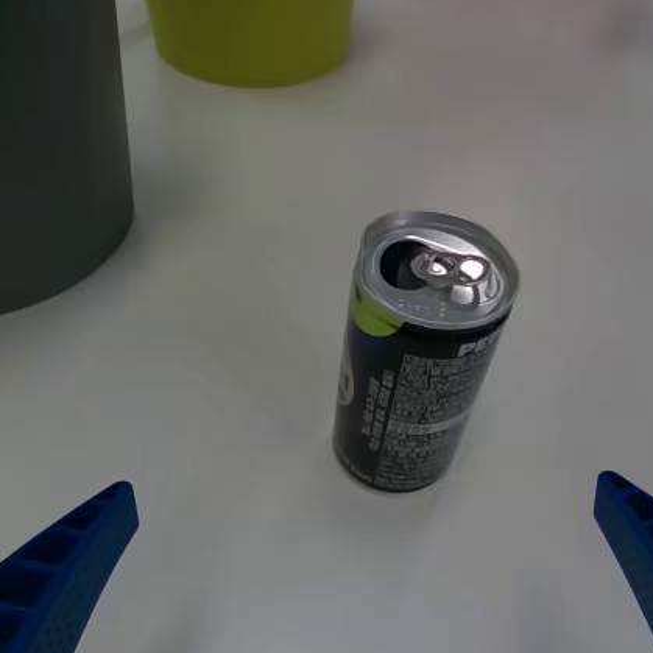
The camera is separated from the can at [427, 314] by 17.9 centimeters.
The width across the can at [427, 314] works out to 4.7 centimeters.
